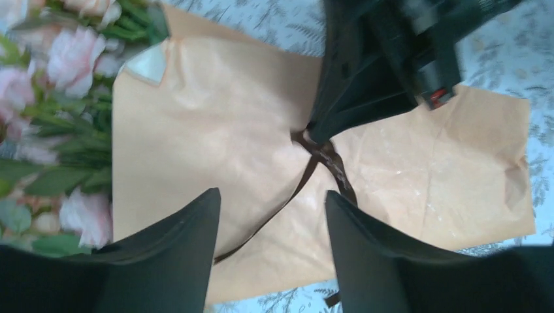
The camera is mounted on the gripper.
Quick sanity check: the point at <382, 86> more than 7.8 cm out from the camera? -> Yes.
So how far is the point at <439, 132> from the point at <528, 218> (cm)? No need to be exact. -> Around 13 cm.
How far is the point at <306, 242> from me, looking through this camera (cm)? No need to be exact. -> Around 25 cm.
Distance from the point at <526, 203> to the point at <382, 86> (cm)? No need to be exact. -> Around 21 cm.
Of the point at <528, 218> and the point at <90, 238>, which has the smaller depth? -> The point at <90, 238>.
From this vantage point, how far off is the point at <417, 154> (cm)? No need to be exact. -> Around 25 cm.
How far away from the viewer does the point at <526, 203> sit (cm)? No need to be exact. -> Around 26 cm.
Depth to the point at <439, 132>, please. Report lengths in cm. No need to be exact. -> Around 25 cm.
